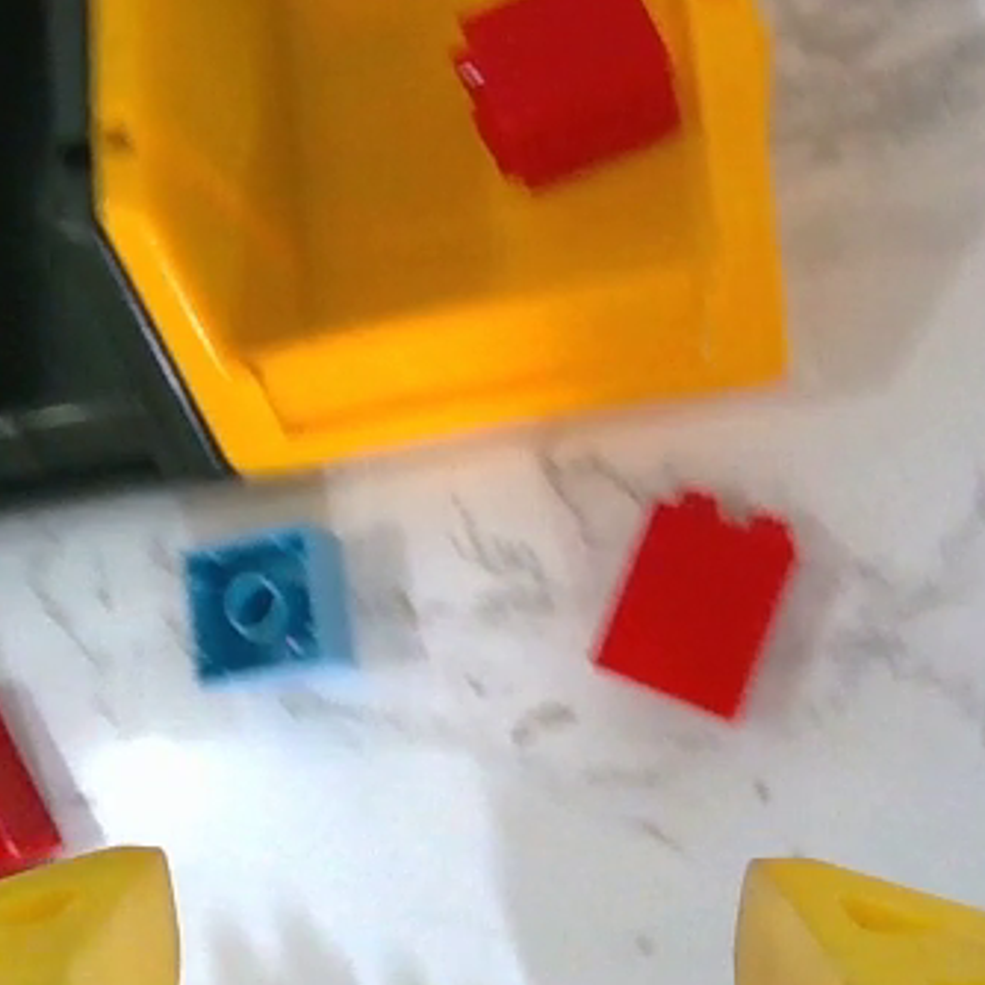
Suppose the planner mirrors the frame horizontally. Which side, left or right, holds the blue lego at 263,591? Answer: Right.
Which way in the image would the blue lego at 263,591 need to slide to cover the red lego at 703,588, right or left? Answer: Right.
